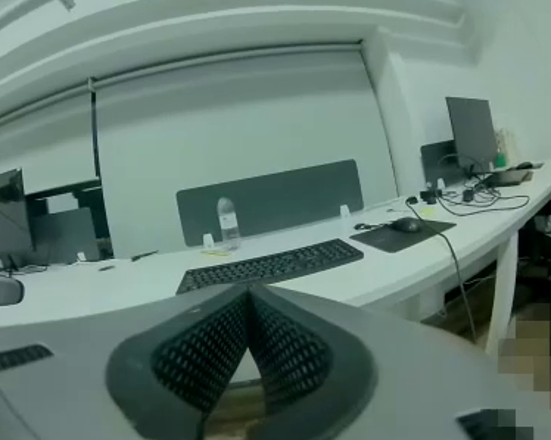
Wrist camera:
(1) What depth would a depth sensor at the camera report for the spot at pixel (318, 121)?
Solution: around 1.196 meters
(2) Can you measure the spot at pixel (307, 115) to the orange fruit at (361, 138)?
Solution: The camera can't see the orange fruit from here.
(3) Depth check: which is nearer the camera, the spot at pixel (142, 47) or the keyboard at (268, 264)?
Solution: the keyboard at (268, 264)
